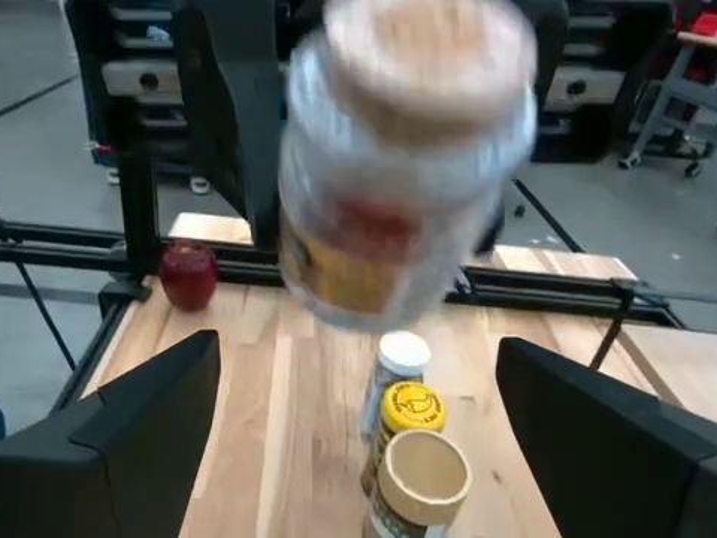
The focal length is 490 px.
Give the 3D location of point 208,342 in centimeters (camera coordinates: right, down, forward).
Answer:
(-3.0, 1.5, 9.6)

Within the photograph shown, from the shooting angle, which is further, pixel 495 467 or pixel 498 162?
pixel 495 467

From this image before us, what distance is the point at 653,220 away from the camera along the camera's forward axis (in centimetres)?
321.8

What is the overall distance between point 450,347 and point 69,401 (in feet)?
1.403

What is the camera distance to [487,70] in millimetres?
65

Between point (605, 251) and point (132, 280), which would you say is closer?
point (132, 280)

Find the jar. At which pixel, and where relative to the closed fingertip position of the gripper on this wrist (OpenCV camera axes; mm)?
(411, 165), offset (7, -34, -41)

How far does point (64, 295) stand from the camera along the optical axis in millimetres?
1658

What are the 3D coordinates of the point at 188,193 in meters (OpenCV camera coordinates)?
(-0.887, -0.394, 2.465)

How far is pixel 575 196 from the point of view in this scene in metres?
3.361

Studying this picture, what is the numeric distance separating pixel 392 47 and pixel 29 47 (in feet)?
19.202

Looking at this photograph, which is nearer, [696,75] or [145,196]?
[145,196]

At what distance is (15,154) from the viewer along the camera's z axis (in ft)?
8.319

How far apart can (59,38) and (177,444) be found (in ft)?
19.957

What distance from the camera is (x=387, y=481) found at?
1.051 feet

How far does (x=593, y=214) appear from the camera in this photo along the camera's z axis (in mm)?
3155

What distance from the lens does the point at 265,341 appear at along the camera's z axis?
56.2 centimetres

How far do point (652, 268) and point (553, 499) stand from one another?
2.972m
